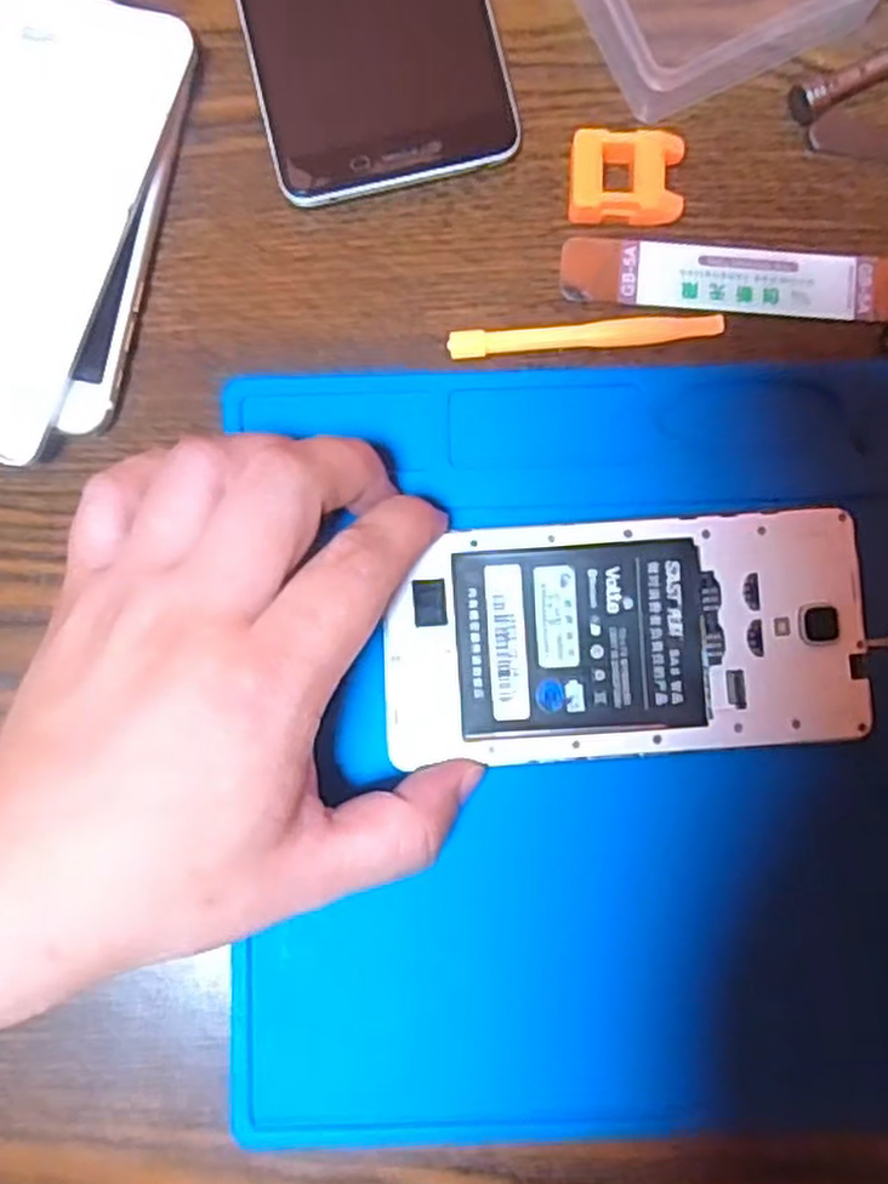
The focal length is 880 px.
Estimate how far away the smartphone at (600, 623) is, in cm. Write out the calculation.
Edges: (383, 654), (866, 623)
Actual span across the view ≈ 14.4 cm
Apparent span = sqrt((866 - 383)^2 + (654 - 623)^2) = 484 px
Distance from the camera = focal length * actual span / apparent span = 880 * 14.4 / 484 = 26.2 cm
